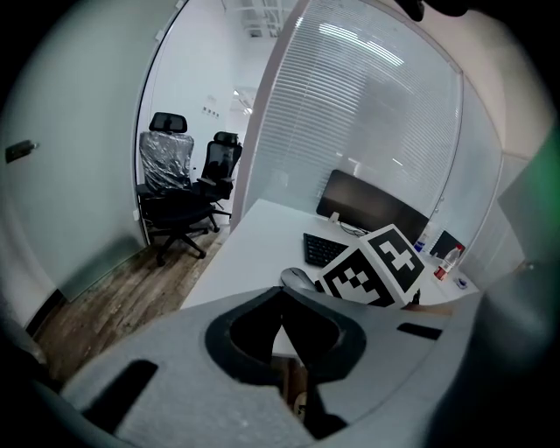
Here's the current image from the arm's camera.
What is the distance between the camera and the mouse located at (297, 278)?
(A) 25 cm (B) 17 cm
(A) 25 cm
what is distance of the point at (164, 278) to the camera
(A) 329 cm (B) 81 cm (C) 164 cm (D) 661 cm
(B) 81 cm
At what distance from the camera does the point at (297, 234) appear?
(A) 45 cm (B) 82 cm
(A) 45 cm
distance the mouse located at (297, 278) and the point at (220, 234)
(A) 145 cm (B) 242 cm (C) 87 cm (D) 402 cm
(A) 145 cm
